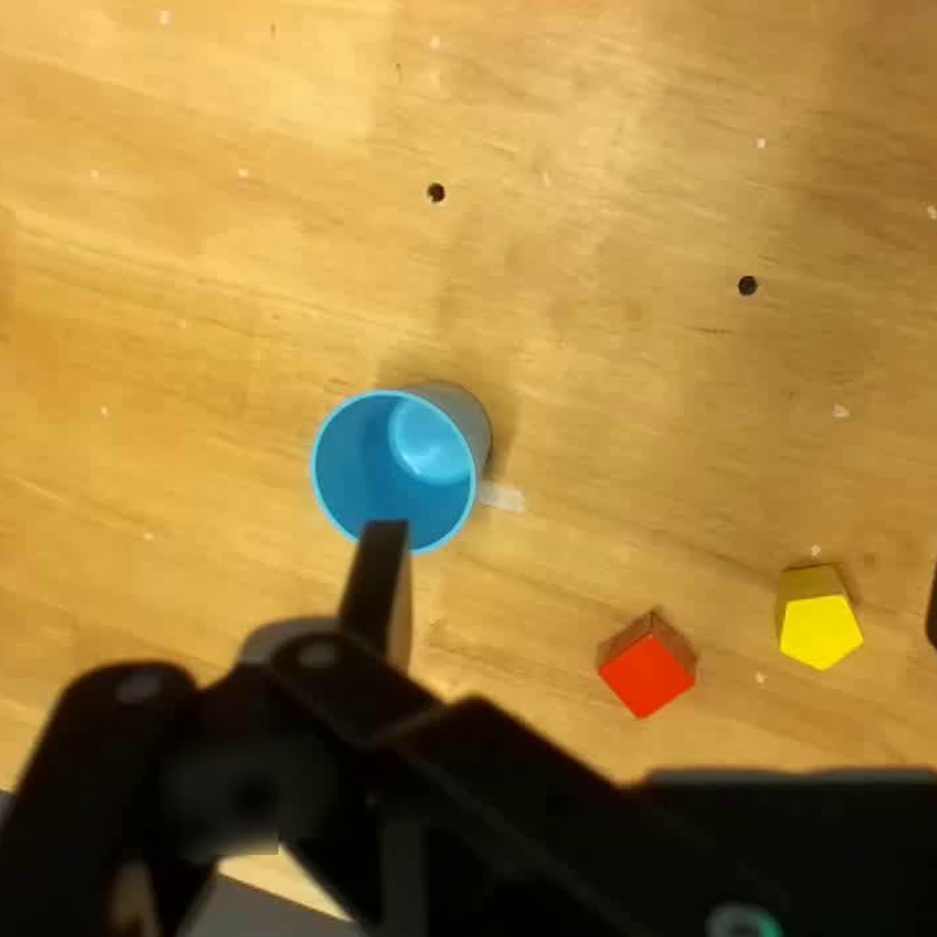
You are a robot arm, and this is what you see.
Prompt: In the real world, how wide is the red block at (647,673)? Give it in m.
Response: 0.048 m.

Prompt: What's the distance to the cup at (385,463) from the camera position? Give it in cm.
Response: 50.3 cm.

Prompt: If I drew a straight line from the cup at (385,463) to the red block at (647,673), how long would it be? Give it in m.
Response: 0.173 m.

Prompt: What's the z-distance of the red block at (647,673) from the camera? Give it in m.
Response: 0.496 m.

